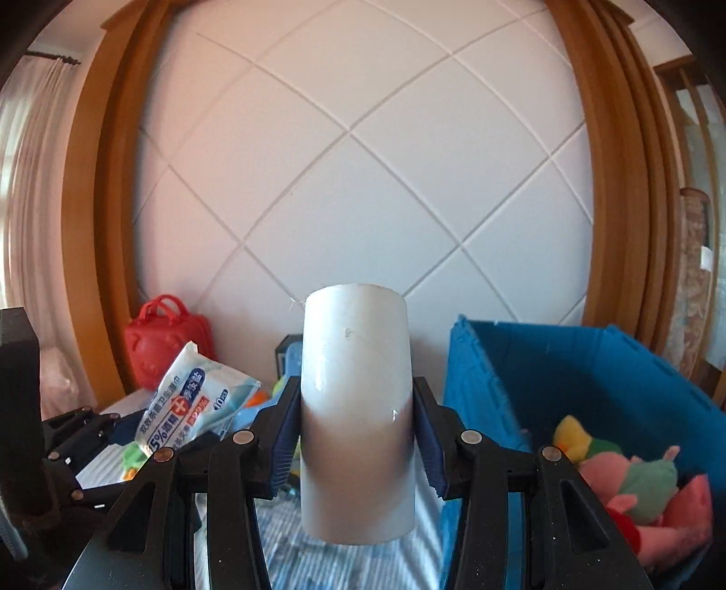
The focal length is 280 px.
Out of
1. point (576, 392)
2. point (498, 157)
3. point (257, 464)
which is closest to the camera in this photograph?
point (257, 464)

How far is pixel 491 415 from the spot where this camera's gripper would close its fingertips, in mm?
188

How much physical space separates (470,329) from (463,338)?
0.064 ft

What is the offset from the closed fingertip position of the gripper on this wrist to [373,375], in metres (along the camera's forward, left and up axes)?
(-0.034, -0.004, 0.014)

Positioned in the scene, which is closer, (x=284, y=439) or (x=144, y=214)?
(x=284, y=439)

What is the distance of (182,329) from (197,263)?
21.3cm

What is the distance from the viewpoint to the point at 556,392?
0.491 meters

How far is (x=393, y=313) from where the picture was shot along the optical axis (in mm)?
108

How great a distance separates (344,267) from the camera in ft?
2.334

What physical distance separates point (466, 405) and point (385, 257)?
17.92 inches

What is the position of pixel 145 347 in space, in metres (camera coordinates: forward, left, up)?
(0.618, 0.598, -0.105)

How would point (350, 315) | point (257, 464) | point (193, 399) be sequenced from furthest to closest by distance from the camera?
point (193, 399) → point (350, 315) → point (257, 464)

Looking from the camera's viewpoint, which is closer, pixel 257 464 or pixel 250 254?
pixel 257 464

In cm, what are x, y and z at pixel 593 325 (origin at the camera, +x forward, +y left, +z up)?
(59.4, -67.8, -4.4)

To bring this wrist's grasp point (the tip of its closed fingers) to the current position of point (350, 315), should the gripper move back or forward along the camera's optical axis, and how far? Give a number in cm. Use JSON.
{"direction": "back", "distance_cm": 2.8}

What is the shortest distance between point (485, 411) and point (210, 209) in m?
0.801

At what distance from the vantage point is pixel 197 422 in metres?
0.139

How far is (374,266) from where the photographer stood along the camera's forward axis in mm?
706

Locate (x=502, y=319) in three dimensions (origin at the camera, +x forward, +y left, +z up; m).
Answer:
(0.721, -0.411, -0.026)

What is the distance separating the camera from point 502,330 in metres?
0.502

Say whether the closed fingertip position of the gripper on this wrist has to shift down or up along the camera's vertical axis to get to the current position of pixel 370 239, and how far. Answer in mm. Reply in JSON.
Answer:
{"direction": "up", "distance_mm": 212}

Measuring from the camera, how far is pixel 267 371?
80.6 centimetres

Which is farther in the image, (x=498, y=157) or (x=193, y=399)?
(x=498, y=157)

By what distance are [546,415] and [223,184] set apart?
1.013 meters

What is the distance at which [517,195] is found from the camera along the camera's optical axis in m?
0.624

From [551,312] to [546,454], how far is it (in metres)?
0.834

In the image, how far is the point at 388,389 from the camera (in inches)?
3.77
